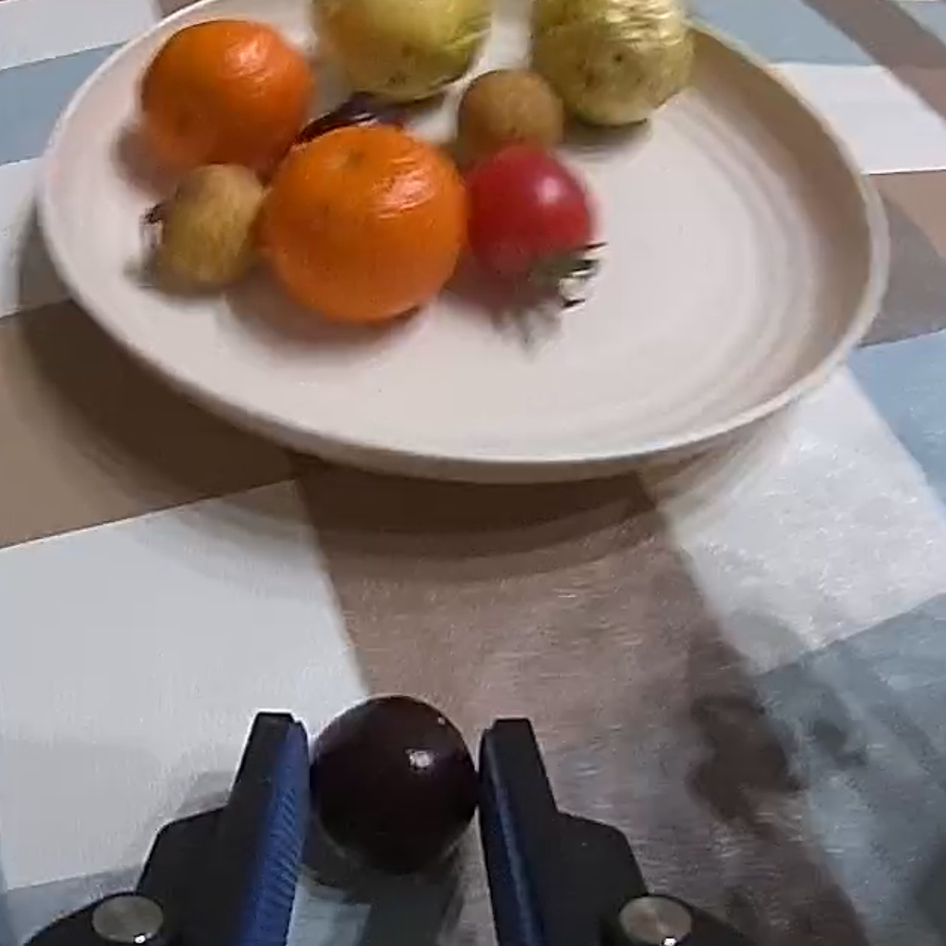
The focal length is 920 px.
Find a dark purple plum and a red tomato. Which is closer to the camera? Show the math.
Dark purple plum: at (394, 807), depth ≈ 11.8 cm
Red tomato: at (529, 213), depth ≈ 18.2 cm
Depths: 11.8 < 18.2
Closer to the camera: dark purple plum
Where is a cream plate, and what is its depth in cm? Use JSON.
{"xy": [731, 318], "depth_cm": 20.0}
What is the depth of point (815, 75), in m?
0.28
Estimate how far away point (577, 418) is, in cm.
18.3
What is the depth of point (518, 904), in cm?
8.7
